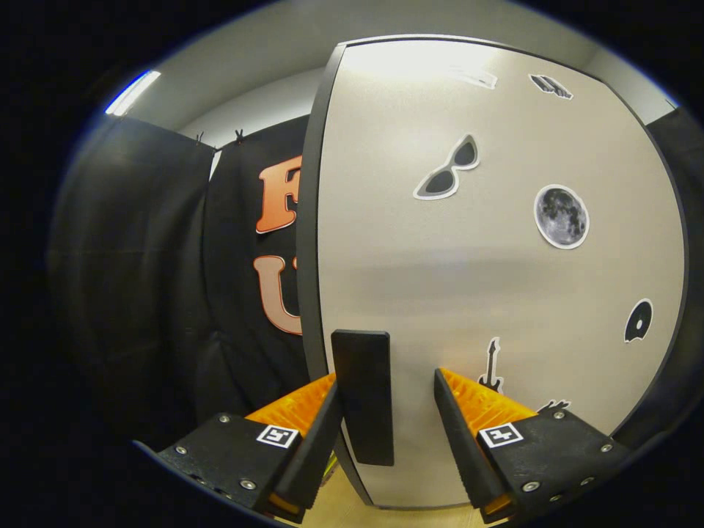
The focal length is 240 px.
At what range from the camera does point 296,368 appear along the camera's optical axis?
0.725 metres

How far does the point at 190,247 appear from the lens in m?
0.800

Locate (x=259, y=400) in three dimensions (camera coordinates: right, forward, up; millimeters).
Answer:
(-401, 770, -614)

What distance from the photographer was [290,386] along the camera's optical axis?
2.419 ft

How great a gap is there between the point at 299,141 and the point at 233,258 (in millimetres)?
530

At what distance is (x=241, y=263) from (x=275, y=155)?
0.462 meters

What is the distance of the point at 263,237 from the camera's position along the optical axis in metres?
0.768

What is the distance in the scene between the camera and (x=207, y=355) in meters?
0.746

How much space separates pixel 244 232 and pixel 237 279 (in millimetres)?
191

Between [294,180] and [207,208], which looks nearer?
[294,180]

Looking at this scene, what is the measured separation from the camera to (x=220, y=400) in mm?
699

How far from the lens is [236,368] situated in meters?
0.781

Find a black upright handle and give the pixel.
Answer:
[363,396]

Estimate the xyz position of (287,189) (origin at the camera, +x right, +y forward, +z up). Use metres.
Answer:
(-0.220, 0.740, 0.279)

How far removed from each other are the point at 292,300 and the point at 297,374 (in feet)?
0.973

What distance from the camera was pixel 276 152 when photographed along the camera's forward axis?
77.9 centimetres

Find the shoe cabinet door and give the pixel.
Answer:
(488, 279)

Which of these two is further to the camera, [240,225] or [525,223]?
[240,225]
